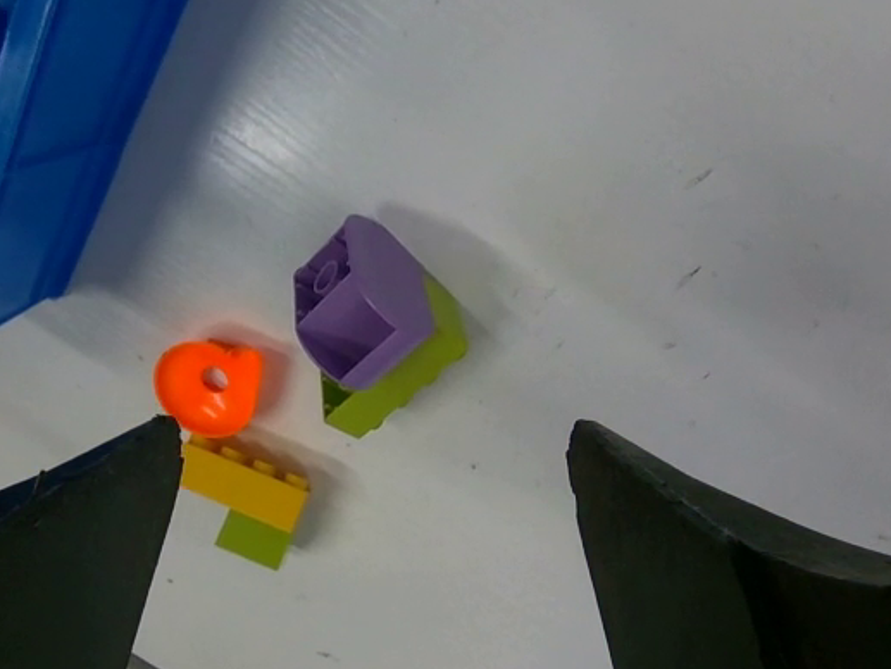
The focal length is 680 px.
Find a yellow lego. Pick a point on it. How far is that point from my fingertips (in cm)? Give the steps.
Where the fingertips would meet: pixel (372, 432), depth ≈ 14.9 cm
Yellow lego: pixel (257, 490), depth ≈ 30.3 cm
Ahead = object depth - fingertip depth = 30.3 - 14.9 = 15.4 cm
Right of the fingertips ≈ -5.7 cm
Down from the fingertips ≈ 4.5 cm
Distance = √(ahead² + right² + down²) = √(15.4² + (-5.7)² + 4.5²) = 17.0 cm
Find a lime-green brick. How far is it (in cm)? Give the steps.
Pixel: (247, 537)
Edges: (223, 527), (285, 553)
Apparent span = √((285 - 223)² + (553 - 527)²) = 67 px
True span ≈ 3.1 cm
Distance from the camera = focal length × true span / apparent span = 680 × 3.1 / 67 = 31.5 cm
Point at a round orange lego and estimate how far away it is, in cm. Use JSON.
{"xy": [204, 381], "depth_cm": 31.1}
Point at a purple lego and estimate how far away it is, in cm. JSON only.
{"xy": [361, 300], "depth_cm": 22.5}
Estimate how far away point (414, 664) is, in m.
0.369
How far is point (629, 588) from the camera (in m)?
0.108
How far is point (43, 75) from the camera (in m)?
0.189
